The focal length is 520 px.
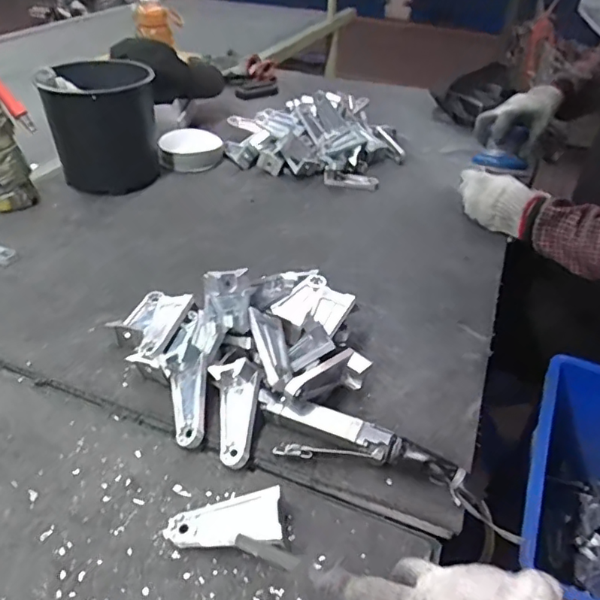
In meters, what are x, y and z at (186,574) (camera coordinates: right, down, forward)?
(-0.090, 0.216, 0.413)

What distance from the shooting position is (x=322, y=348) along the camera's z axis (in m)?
0.530

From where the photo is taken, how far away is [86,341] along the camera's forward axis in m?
0.608

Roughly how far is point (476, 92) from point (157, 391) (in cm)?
109.4

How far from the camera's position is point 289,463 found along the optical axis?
0.486m

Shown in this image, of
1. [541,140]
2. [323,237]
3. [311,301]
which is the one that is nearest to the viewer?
[311,301]

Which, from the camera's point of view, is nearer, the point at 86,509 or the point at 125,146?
the point at 86,509

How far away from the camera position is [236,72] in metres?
1.368

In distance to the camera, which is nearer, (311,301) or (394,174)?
(311,301)

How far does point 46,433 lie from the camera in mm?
507

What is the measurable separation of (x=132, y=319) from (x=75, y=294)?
0.098 metres

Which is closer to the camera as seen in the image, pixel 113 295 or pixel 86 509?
pixel 86 509

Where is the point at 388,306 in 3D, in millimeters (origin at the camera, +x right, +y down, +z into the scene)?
(114, 8, 676)

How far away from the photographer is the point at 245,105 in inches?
51.58

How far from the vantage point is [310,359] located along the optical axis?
53.3cm

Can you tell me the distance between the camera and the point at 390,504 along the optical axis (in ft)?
1.496

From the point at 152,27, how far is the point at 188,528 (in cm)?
120.3

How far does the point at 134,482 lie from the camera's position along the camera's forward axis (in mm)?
473

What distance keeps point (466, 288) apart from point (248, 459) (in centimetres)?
39.8

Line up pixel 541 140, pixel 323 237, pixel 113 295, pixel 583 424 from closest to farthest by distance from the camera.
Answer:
pixel 113 295 → pixel 323 237 → pixel 583 424 → pixel 541 140

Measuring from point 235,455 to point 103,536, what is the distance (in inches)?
4.95

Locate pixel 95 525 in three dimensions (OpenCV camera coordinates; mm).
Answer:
(-173, 190, 441)

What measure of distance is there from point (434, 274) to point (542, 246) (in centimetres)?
17.0
